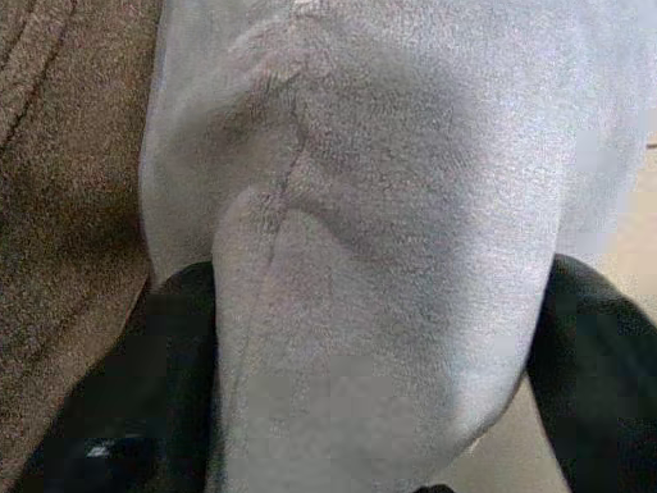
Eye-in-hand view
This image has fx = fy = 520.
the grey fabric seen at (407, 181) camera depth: 6.6 cm
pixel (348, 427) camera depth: 6.8 cm
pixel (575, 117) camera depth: 8.4 cm
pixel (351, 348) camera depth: 6.7 cm
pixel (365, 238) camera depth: 6.8 cm
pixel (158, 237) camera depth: 10.9 cm
